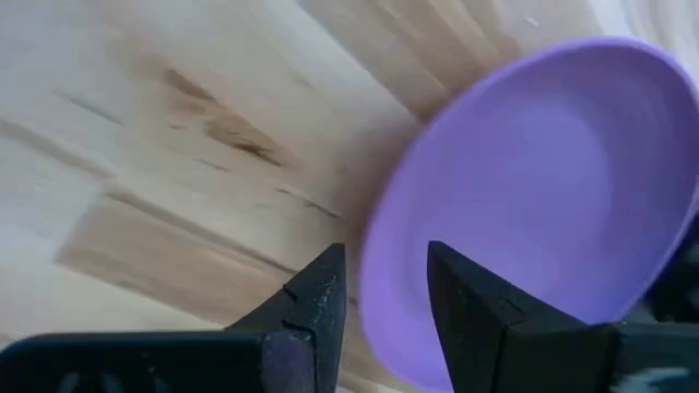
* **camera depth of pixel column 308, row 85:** 13.6 centimetres
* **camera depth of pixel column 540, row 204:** 19.9 centimetres
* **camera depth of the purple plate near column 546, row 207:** 20.2 centimetres
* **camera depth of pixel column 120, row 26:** 11.1 centimetres
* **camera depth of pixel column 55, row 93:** 11.3 centimetres
